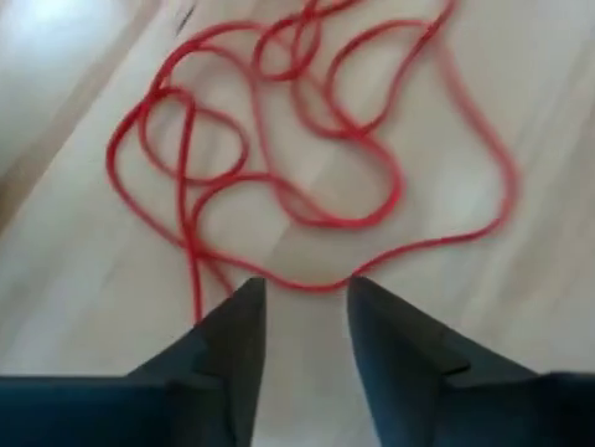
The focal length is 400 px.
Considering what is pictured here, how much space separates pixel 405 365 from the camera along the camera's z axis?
0.239 ft

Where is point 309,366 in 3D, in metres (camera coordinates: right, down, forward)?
(0.003, 0.043, 0.121)

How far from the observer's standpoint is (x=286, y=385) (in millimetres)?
121

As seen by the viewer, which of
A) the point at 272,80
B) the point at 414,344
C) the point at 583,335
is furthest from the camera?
the point at 272,80

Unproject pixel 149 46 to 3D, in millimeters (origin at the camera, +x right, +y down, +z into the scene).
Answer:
(-56, -66, 148)

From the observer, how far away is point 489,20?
0.14 metres

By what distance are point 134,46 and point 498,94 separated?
0.13 meters

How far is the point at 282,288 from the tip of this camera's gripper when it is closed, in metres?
0.02

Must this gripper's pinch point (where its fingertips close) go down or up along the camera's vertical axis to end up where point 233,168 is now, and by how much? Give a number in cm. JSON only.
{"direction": "up", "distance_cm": 3.9}

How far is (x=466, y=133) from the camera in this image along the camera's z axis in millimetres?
131

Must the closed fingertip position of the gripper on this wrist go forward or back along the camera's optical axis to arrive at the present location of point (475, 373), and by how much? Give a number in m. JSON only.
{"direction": "back", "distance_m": 0.050}

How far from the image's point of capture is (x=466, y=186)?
128 mm

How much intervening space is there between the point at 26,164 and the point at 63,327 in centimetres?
6.2

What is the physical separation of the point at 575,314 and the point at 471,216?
0.04 m

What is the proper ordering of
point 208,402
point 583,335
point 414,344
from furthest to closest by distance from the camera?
point 583,335 → point 414,344 → point 208,402

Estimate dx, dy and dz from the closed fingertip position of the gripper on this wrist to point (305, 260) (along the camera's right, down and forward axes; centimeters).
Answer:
(-0.2, -0.8, 1.8)

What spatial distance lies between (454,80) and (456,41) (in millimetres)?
14

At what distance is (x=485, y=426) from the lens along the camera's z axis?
51mm

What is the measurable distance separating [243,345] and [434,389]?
0.03 m

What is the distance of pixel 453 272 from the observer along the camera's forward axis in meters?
0.12

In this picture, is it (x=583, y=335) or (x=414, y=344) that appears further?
(x=583, y=335)

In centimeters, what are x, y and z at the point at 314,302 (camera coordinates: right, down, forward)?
(0.5, 2.4, 12.5)

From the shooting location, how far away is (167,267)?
0.430 ft

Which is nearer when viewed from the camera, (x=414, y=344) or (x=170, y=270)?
(x=414, y=344)

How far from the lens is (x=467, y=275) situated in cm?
12.3

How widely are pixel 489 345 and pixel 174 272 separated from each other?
0.10 metres

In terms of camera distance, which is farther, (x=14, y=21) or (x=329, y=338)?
(x=14, y=21)
